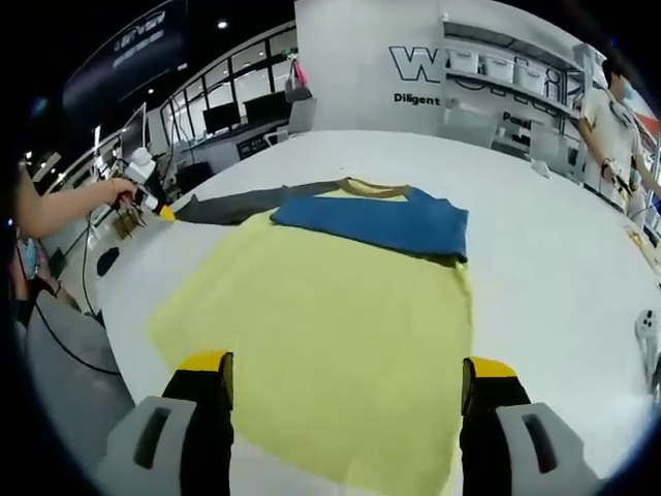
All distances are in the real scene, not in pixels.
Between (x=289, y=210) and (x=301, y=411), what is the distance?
0.30 m

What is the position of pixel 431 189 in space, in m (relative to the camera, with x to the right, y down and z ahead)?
(0.176, -0.138, 0.393)

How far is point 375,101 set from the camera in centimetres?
204.0

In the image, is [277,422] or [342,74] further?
[342,74]

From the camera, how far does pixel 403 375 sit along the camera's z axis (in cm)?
15.4

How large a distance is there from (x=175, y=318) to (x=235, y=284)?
0.10 meters

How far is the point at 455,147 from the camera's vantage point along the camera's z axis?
2.254 ft

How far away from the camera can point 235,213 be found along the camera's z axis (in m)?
0.38

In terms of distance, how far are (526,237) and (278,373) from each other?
401 mm

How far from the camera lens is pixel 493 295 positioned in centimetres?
20.0

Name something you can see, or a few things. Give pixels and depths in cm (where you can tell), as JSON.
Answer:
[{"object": "person", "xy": [609, 114]}, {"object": "blue chest panel", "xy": [382, 222], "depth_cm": 30.4}]

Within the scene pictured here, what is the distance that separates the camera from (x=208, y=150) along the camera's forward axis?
6.065 ft

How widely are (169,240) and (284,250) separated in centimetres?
29.3

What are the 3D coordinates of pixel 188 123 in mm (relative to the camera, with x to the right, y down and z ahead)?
(-3772, -3322, 3550)

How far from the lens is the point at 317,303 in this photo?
217 millimetres

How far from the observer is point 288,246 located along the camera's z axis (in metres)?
0.29

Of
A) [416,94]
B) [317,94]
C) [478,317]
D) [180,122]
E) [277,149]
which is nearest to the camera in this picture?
[478,317]

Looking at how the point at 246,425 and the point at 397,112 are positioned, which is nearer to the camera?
the point at 246,425
